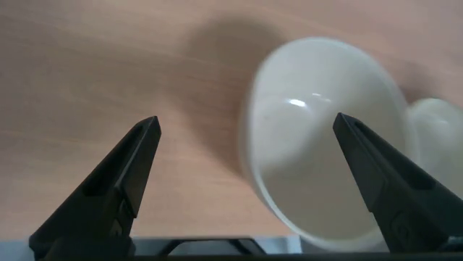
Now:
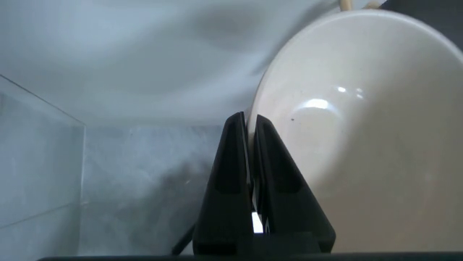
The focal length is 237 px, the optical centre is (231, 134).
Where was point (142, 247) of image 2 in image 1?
out of view
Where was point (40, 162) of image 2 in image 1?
hidden
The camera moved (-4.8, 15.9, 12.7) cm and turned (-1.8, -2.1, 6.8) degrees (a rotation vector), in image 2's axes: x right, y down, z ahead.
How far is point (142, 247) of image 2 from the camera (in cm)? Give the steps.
Match in image 1: out of view, so can't triangulate
Estimated depth ≈ 75.0 cm
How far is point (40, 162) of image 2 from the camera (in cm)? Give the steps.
Match in image 1: hidden, so can't triangulate
Estimated depth ≈ 48.9 cm
